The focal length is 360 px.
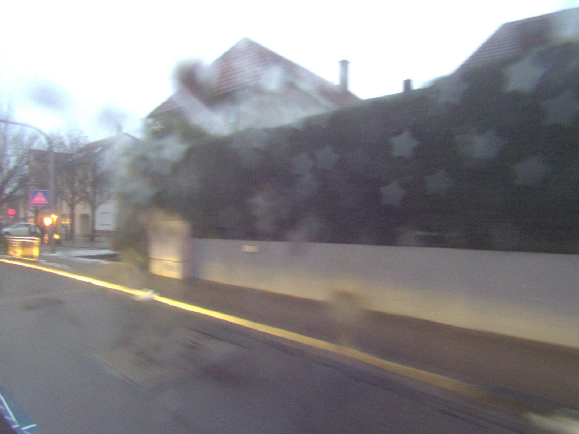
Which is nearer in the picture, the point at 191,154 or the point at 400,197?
the point at 400,197

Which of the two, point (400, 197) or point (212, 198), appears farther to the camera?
point (212, 198)

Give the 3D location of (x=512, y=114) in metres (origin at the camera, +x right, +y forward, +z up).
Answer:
(2.42, 3.94, 1.09)

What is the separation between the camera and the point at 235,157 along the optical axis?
728 centimetres

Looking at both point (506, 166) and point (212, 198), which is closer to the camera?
point (506, 166)

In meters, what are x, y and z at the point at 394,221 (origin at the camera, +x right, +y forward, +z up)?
(1.51, 5.20, -0.07)

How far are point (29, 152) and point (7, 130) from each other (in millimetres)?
3137

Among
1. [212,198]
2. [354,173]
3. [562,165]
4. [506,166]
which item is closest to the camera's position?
[562,165]

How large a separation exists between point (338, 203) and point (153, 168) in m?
6.05

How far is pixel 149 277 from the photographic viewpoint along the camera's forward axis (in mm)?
9633

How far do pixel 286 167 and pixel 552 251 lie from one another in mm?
4005

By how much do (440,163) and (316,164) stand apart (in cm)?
201

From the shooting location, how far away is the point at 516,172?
400cm

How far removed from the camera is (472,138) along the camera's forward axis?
426 centimetres

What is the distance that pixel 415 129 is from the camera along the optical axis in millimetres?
4743

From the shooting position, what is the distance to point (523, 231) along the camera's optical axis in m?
4.07

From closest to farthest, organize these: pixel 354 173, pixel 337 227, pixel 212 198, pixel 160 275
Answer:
pixel 354 173 < pixel 337 227 < pixel 212 198 < pixel 160 275

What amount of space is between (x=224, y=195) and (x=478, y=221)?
196 inches

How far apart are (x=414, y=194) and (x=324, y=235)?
5.65 ft

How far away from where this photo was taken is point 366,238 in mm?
5491

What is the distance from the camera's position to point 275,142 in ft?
21.6

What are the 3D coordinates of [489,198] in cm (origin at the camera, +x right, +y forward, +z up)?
(233, 423, 21)

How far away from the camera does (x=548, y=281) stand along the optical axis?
3.90m
